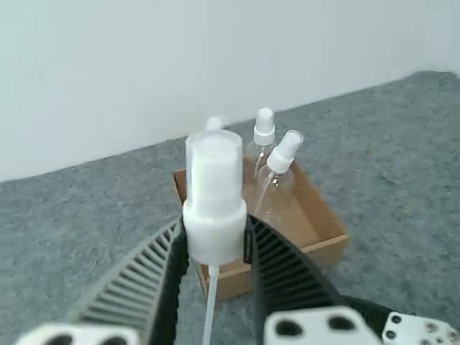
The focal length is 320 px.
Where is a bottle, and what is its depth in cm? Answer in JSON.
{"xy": [275, 177], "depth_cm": 34.2}
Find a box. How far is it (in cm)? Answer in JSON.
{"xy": [317, 231], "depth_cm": 40.5}
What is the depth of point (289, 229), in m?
0.409
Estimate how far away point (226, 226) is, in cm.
11.9
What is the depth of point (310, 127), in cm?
56.5
